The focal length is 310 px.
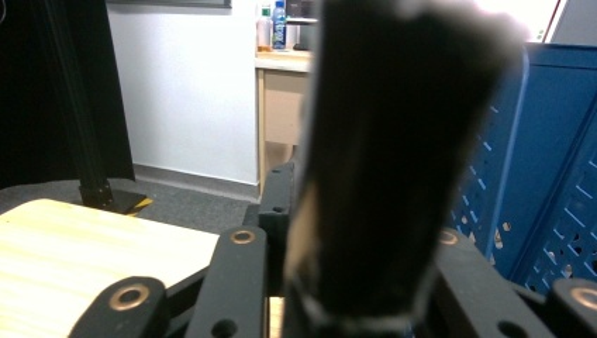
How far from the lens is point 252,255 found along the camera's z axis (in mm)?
65

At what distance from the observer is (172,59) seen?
55.68 inches

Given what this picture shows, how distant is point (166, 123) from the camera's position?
61.94 inches

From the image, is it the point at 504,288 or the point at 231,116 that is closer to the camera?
the point at 504,288

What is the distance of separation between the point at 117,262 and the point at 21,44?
128.8cm

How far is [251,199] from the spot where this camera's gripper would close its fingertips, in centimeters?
155.6

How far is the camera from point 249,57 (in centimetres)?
133.8

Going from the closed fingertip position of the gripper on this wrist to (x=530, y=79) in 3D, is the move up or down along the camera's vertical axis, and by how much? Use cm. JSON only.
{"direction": "up", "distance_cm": 6.7}

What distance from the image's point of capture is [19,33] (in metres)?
1.145

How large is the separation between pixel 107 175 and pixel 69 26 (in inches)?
25.72

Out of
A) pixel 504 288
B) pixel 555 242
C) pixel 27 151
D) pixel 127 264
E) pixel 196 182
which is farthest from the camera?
pixel 196 182

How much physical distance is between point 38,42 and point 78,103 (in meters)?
0.249

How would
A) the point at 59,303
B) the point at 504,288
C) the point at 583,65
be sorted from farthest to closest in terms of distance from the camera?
the point at 59,303
the point at 583,65
the point at 504,288

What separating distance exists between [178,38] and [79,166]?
2.412 feet

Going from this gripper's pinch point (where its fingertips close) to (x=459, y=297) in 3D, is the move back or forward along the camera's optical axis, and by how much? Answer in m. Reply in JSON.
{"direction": "back", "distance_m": 0.058}

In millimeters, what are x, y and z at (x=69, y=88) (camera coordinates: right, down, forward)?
(-918, -326, 1223)

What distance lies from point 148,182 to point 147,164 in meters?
0.112

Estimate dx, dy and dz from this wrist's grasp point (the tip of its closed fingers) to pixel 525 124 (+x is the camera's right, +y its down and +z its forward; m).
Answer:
(0.153, -0.038, 0.103)

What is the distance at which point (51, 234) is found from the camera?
0.416 metres

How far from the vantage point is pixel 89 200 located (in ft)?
4.810

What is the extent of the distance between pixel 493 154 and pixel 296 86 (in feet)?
4.134

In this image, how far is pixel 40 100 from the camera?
126.1 cm

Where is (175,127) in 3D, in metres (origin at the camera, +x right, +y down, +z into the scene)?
(-0.629, -0.213, 1.573)

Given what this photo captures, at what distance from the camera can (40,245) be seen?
394mm

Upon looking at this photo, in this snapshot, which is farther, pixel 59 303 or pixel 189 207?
pixel 189 207

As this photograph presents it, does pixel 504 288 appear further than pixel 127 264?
No

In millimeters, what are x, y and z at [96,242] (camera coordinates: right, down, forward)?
(-268, 99, 406)
